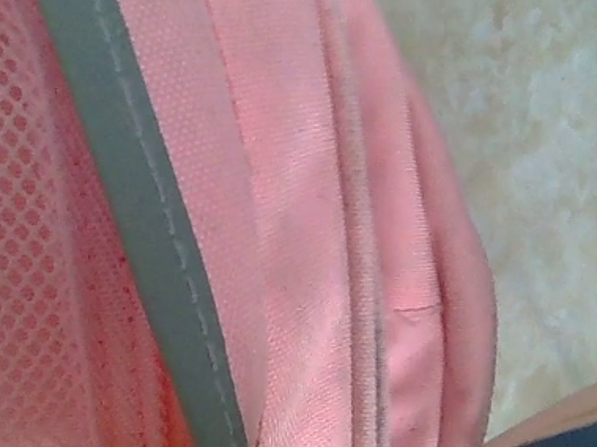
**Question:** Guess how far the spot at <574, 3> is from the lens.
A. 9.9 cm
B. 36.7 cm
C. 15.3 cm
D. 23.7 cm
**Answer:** B.

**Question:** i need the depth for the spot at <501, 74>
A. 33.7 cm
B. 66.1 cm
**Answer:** A.

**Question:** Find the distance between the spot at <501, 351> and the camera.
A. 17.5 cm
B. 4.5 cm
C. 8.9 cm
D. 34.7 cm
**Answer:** D.

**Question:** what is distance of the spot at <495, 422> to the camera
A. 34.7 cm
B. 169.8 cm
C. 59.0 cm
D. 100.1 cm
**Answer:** A.

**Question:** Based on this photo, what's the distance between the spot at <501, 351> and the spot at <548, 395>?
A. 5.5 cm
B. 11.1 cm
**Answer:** A.

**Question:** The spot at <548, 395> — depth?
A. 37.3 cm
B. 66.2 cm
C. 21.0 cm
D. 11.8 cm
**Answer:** A.

